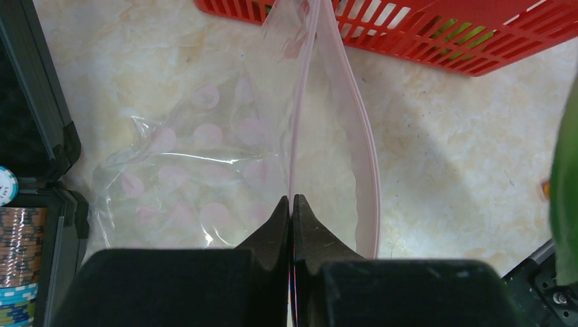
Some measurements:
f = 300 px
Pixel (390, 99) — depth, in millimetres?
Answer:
383 mm
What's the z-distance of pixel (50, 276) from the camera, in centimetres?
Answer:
26.9 cm
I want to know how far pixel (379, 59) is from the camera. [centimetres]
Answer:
38.9 cm
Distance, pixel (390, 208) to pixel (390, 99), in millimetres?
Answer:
141 mm
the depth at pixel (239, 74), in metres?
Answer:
0.368 m
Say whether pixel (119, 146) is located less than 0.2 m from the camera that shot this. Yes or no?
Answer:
No
